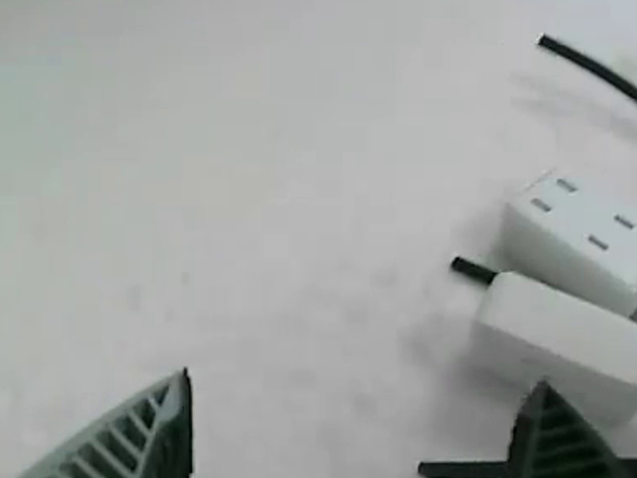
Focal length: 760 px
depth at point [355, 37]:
295 mm
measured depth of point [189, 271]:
249 mm
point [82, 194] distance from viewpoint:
271 mm
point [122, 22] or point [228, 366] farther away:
Point [122, 22]
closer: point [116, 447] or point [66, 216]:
Point [116, 447]
